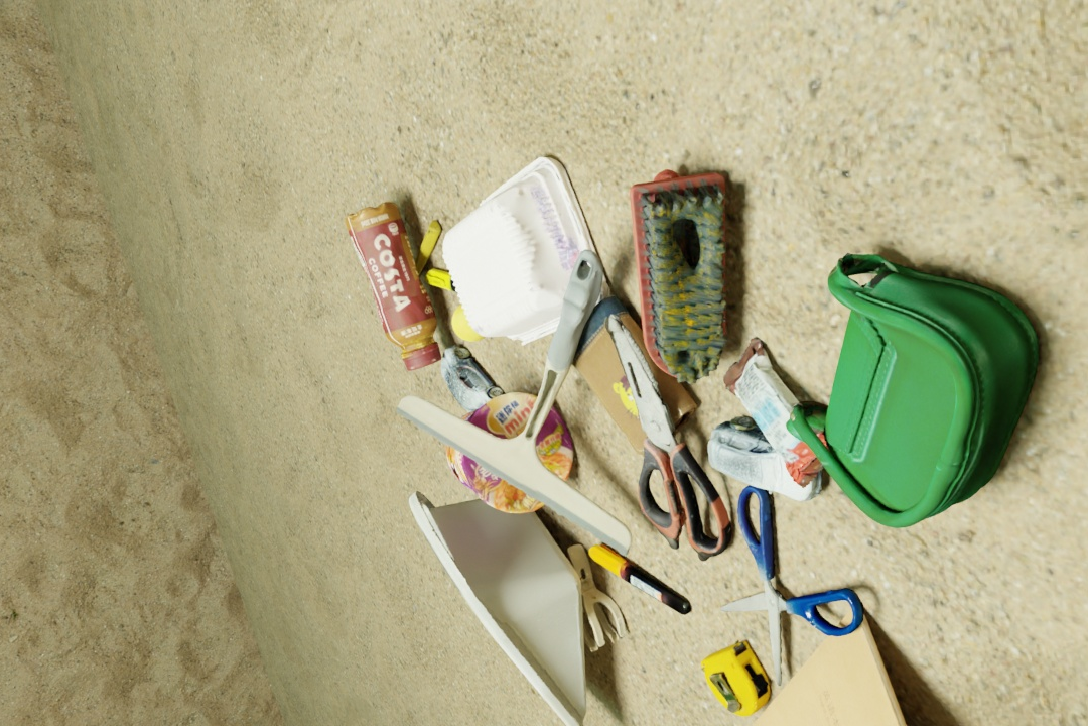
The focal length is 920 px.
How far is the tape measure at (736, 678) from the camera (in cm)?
76.4
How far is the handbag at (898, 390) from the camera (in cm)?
51.3
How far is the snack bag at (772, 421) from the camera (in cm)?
61.6
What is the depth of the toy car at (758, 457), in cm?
64.6
